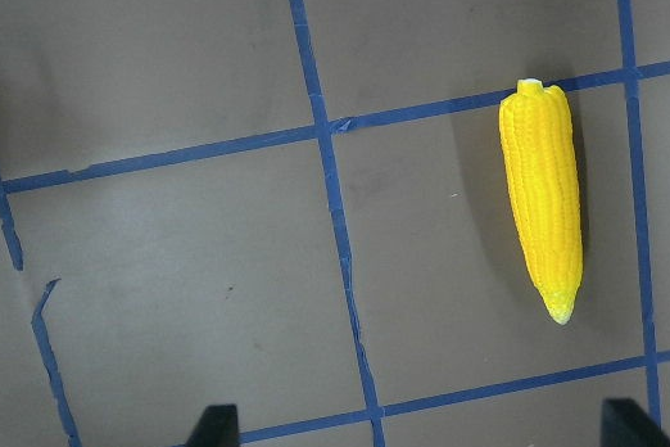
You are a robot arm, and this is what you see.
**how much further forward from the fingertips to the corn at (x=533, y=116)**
About 26.5 cm

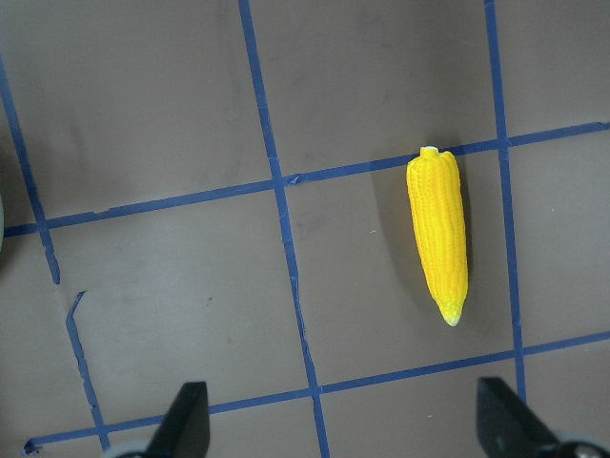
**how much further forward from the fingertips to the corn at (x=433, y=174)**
About 27.2 cm

